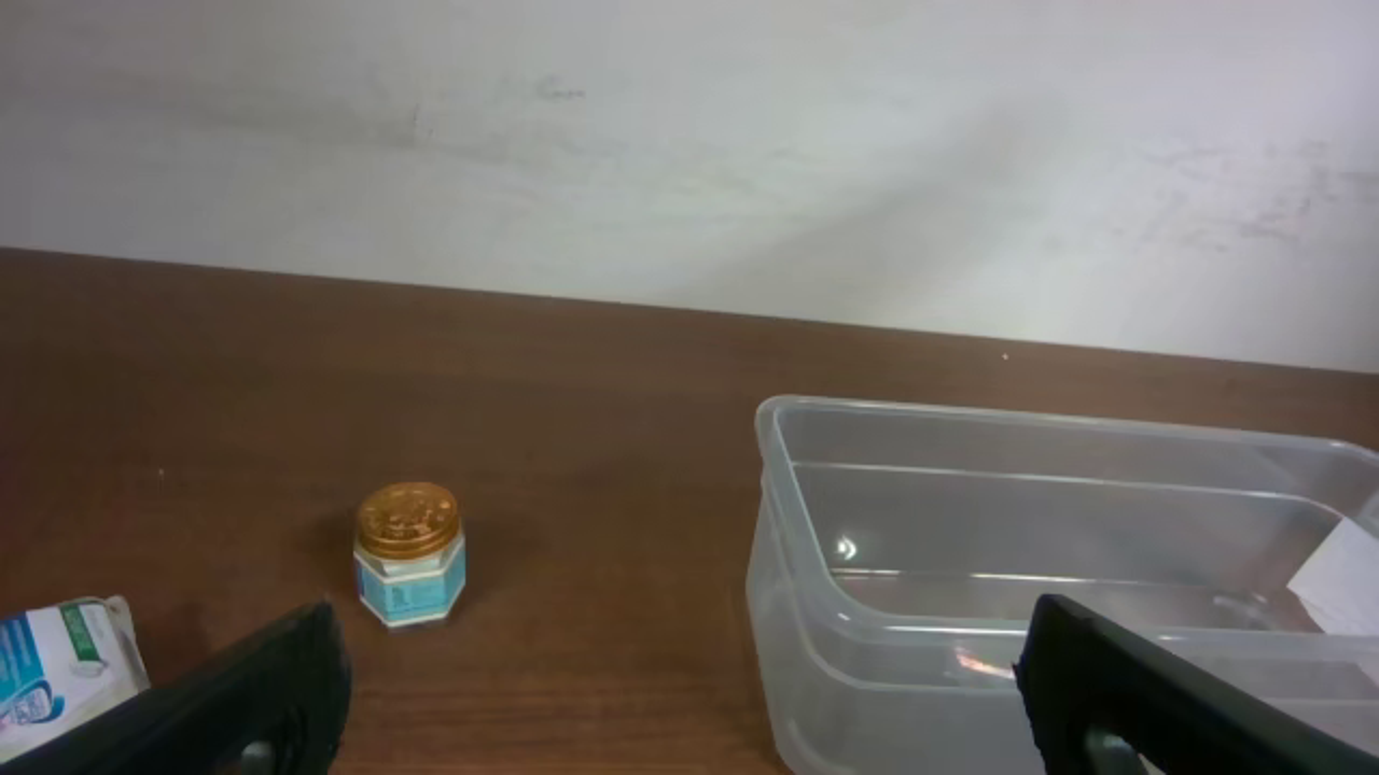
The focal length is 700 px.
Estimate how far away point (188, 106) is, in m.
0.519
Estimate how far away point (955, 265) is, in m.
0.646
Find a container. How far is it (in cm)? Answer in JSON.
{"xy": [944, 513], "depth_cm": 35.0}
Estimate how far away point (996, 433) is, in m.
0.329
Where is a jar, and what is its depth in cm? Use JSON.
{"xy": [410, 537], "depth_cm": 27.6}
